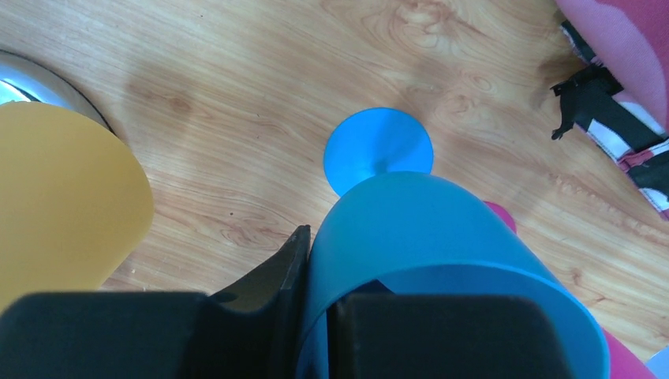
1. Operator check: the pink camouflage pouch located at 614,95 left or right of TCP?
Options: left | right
right
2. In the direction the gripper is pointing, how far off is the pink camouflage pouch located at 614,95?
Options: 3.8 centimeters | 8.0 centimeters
8.0 centimeters
